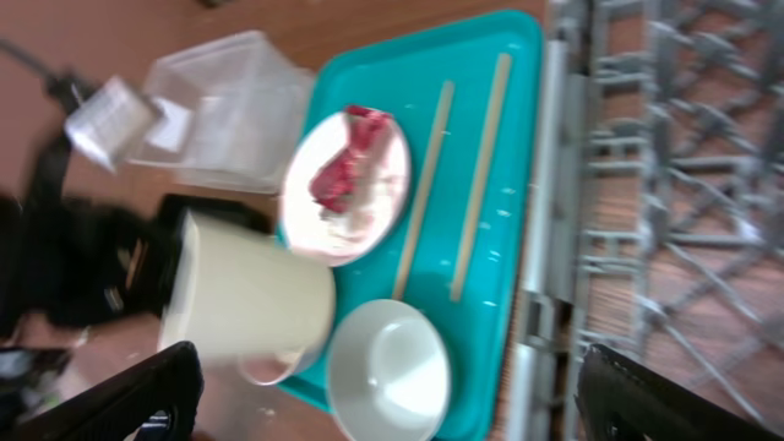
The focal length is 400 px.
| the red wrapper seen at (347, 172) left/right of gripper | left |
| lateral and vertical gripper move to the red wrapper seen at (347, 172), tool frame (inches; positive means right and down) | [-2, 2] |
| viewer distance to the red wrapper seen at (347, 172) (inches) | 15 |
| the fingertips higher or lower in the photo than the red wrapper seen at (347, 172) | lower |
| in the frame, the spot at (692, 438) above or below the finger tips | below |
